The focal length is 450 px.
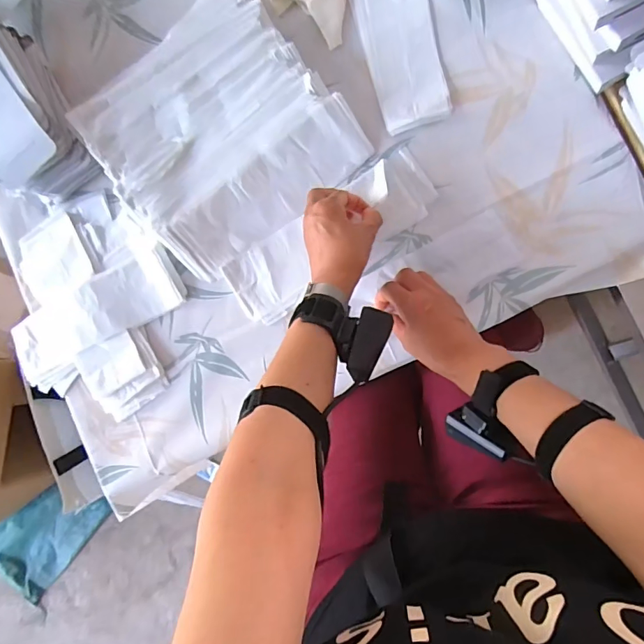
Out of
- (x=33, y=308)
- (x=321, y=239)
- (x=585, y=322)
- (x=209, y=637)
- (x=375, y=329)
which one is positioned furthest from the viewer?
(x=585, y=322)

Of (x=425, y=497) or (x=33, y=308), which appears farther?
(x=33, y=308)

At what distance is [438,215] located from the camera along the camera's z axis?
0.56 metres

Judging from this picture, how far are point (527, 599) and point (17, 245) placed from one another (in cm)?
74.3

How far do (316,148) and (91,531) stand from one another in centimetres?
117.0

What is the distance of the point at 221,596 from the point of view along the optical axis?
0.830 ft

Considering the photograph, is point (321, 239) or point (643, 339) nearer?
point (321, 239)

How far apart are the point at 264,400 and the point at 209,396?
0.25 meters

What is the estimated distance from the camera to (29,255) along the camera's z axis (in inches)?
25.73

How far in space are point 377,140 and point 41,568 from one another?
1370 millimetres

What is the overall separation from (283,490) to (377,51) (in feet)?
1.78

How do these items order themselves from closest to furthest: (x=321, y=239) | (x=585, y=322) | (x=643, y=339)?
(x=321, y=239) < (x=643, y=339) < (x=585, y=322)

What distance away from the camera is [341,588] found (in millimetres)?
447

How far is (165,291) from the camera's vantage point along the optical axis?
2.003ft

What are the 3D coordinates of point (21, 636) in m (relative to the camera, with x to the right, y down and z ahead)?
(-0.819, 0.861, 1.242)

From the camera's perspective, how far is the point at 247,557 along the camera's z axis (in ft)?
0.90

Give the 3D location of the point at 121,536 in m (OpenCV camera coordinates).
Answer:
(-0.541, 0.583, 1.229)

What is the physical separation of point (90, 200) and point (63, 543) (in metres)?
1.02

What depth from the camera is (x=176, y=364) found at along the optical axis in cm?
60.8

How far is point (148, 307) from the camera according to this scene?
2.028 ft

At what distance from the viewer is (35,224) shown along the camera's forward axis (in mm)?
672

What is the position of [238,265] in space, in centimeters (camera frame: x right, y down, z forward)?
(-10.7, -7.2, 59.9)

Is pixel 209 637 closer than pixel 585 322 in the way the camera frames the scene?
Yes
